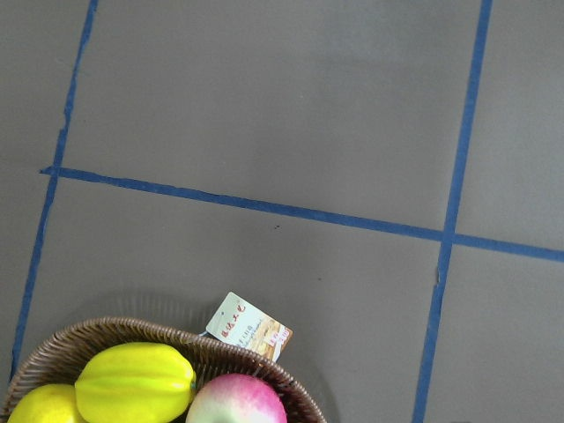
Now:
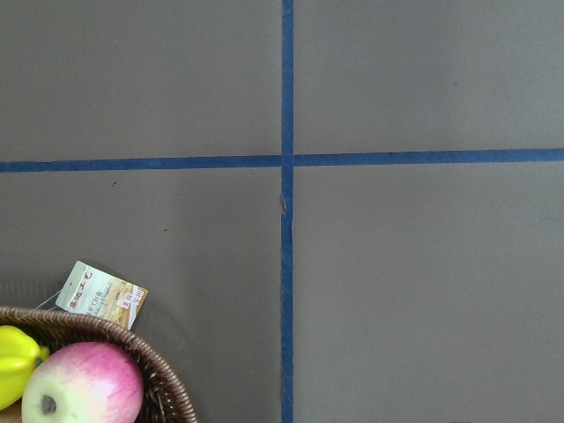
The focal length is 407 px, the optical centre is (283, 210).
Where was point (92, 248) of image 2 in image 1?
[245, 282]
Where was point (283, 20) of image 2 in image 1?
[464, 109]
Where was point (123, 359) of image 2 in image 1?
[278, 399]
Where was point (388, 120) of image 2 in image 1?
[549, 218]
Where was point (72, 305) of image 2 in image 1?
[224, 334]
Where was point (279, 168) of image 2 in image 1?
[439, 243]
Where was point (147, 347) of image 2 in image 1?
[304, 391]
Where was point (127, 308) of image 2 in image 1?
[272, 346]
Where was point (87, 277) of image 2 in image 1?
[240, 309]
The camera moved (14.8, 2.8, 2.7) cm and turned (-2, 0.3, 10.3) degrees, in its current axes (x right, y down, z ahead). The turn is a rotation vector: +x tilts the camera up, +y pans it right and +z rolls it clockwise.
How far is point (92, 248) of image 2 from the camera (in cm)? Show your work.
Match in image 1: (245, 282)
Lens distortion: small
With the camera's turn undone = (245, 282) rotated by (2, -0.3, -10.3) degrees = (255, 273)
Disparity in x = 255 − 92 = 163 px
Pixels from centre = 255 − 283 = -28 px
Depth = (focal length × move right − pixels from centre × move ahead) / disparity = (407 × 14.8 − (-28) × 2.7) / 163 = (6023.6 − (-75.6)) / 163 = 6099.2 / 163 = 37.4 cm
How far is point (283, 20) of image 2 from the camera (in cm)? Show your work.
Match in image 1: (464, 109)
Lens distortion: small
With the camera's turn undone = (464, 109) rotated by (2, -0.3, -10.3) degrees = (441, 63)
Disparity in x = 441 − 283 = 158 px
Pixels from centre = 441 − 283 = 158 px
Depth = (focal length × move right − pixels from centre × move ahead) / disparity = (407 × 14.8 − 158 × 2.7) / 158 = (6023.6 − 426.6) / 158 = 5597 / 158 = 35.4 cm
